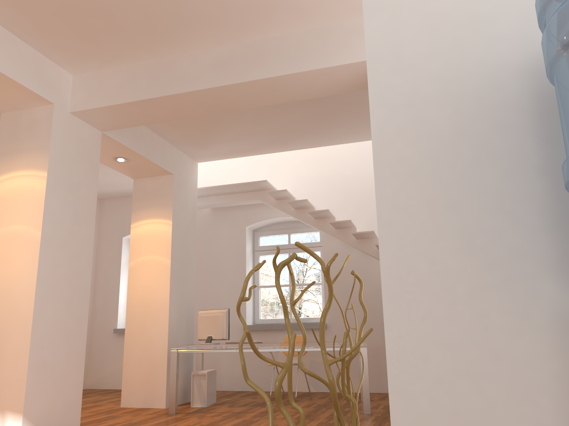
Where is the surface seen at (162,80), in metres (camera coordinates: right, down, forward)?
(-1.13, -1.23, 4.56)

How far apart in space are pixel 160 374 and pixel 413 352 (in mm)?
5573

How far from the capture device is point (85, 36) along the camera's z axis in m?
4.27

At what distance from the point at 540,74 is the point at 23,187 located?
4487 millimetres

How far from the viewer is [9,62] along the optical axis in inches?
164

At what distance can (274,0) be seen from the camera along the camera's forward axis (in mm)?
3861

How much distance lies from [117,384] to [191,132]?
472cm

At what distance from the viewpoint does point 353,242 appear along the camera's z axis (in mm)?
7023

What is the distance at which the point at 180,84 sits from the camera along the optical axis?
449cm

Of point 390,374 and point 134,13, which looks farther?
point 134,13

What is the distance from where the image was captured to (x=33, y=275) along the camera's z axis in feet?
13.9

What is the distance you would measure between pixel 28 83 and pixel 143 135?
1.80 metres

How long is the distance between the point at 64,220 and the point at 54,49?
1559 mm

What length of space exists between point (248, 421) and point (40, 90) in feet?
12.3

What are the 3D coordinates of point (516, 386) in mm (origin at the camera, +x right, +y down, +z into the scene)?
(484, 363, 1028)

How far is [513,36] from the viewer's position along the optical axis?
120cm

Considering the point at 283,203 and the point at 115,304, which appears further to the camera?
the point at 115,304

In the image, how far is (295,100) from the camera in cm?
465

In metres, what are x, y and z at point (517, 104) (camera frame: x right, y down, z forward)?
(0.55, -0.26, 1.16)

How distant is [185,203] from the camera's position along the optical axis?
22.8ft

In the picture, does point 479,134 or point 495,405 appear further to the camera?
point 479,134

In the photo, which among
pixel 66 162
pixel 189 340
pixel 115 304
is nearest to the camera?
pixel 66 162

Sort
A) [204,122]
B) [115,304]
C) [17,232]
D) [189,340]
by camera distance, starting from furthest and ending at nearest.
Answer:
[115,304] > [189,340] > [204,122] > [17,232]
